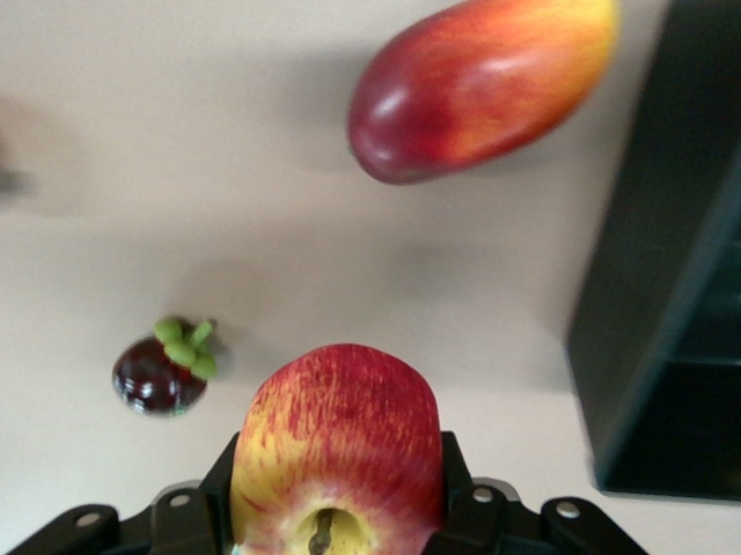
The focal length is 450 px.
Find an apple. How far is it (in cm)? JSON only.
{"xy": [338, 471], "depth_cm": 12.0}
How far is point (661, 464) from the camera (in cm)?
24.6
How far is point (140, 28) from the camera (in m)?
0.217
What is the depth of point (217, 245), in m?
0.286
